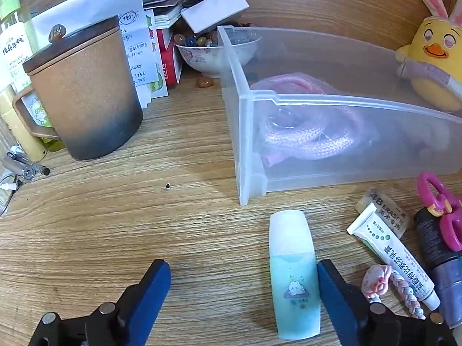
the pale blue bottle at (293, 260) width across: 24 mm
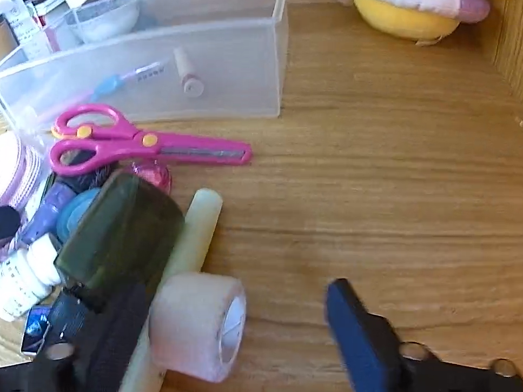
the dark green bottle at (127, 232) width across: 40 mm
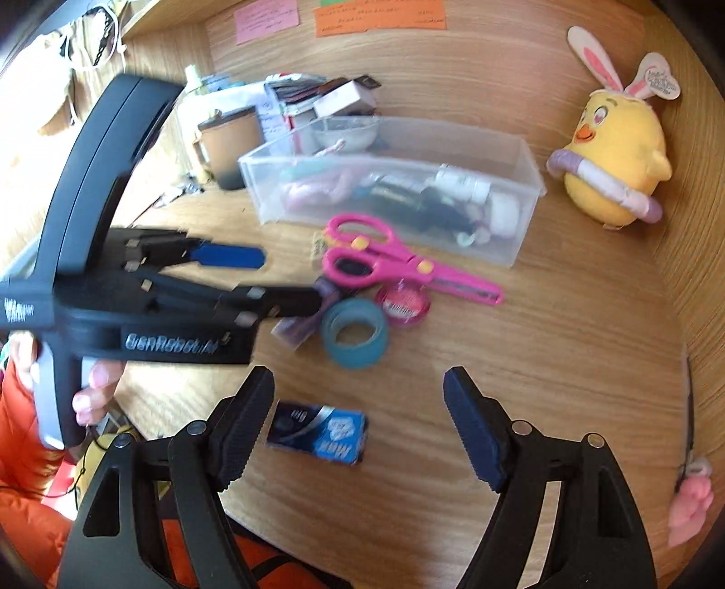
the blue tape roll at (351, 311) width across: 38 mm
